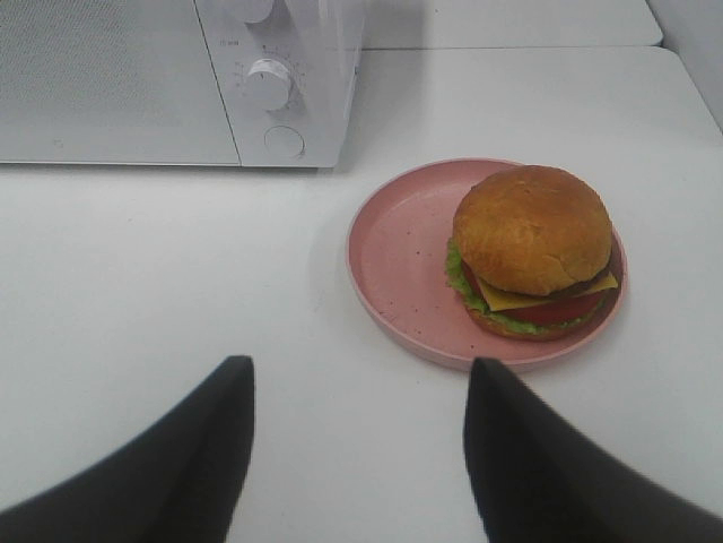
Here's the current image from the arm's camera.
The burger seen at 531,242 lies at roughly 33.8cm from the camera.
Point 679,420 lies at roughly 35.4cm from the camera.
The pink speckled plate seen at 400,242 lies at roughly 46.3cm from the camera.
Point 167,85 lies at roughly 46.1cm from the camera.
